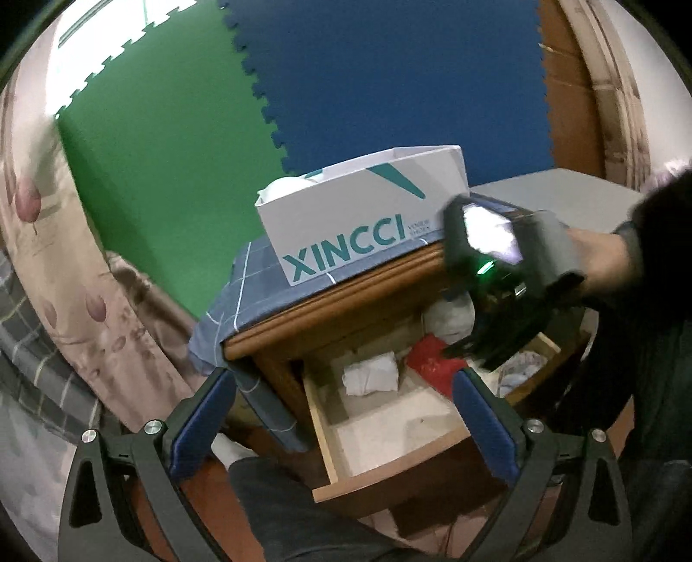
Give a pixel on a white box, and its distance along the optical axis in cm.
363,225, 32.4 cm
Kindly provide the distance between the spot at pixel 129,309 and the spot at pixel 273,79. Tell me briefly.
Just about 67.3 cm.
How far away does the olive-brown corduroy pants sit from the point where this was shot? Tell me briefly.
I can't spot any olive-brown corduroy pants.
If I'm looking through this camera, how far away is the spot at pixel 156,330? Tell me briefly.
65.6 cm, roughly.
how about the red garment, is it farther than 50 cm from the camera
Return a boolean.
false
